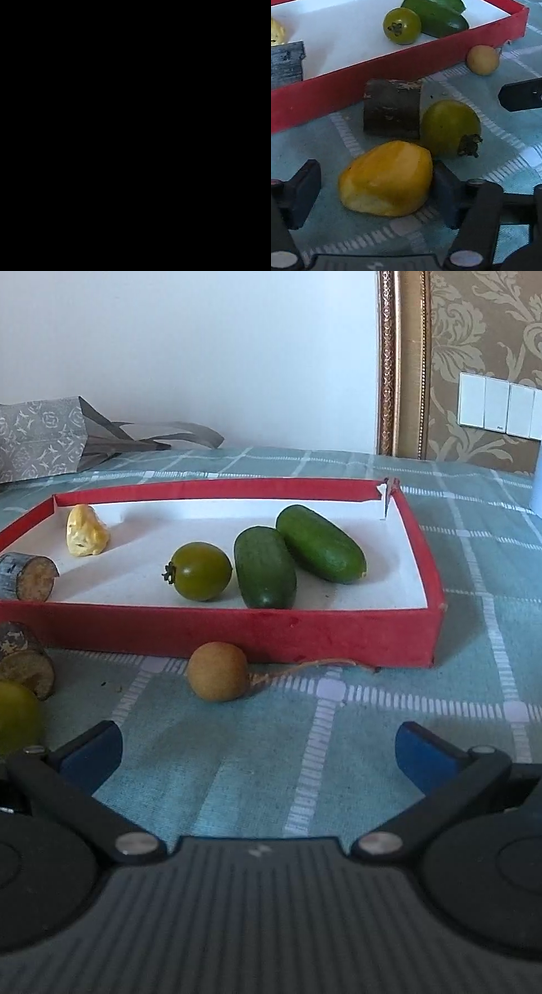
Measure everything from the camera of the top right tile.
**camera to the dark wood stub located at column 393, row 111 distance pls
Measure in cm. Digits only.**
17.9

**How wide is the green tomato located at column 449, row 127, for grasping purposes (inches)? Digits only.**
1.3

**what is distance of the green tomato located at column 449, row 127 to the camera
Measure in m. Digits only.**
0.166

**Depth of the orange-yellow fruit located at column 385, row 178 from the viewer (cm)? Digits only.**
13.7

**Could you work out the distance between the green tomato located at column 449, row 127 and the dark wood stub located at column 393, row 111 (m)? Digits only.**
0.033

